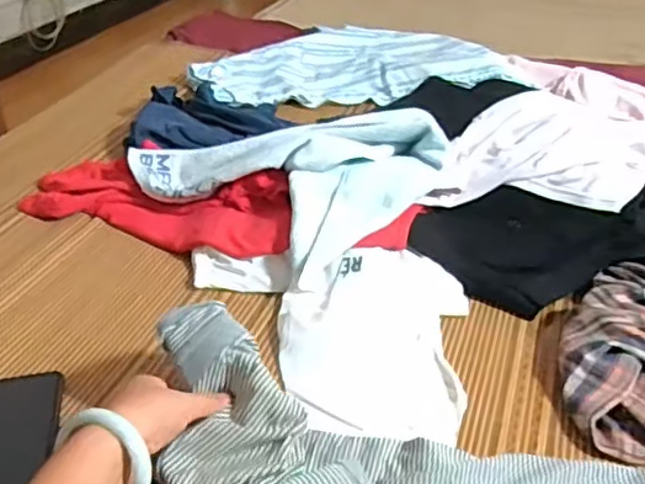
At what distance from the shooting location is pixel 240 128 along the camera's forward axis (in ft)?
3.32

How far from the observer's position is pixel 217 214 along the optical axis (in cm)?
84.4

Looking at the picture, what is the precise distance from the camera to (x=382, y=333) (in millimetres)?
703

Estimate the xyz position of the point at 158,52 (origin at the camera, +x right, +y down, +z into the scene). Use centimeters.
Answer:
(-32.5, -37.5, 135.8)

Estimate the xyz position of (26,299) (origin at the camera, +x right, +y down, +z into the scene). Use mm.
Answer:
(-323, 63, 758)

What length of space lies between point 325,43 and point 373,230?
0.65 metres

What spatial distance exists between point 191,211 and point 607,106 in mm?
716

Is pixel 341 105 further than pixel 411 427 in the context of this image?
Yes

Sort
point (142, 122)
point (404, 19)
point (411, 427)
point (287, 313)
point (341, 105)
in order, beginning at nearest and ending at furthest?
point (411, 427) → point (287, 313) → point (142, 122) → point (341, 105) → point (404, 19)

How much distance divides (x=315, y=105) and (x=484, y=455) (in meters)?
0.75

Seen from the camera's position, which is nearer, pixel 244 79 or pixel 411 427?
pixel 411 427

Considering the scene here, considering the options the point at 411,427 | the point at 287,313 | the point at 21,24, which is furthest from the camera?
the point at 21,24

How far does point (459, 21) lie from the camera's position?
69.14 inches

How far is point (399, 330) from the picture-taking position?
2.347ft

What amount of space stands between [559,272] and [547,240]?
1.60 inches

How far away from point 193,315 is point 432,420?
22.7cm

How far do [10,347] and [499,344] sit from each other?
1.622ft

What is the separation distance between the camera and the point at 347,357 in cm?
65.3

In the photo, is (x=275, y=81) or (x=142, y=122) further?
(x=275, y=81)

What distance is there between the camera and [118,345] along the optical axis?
28.12 inches

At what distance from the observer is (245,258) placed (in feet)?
2.61

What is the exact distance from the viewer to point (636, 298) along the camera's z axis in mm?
691

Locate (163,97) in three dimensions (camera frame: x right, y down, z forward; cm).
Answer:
(-25.2, -22.8, 109.0)
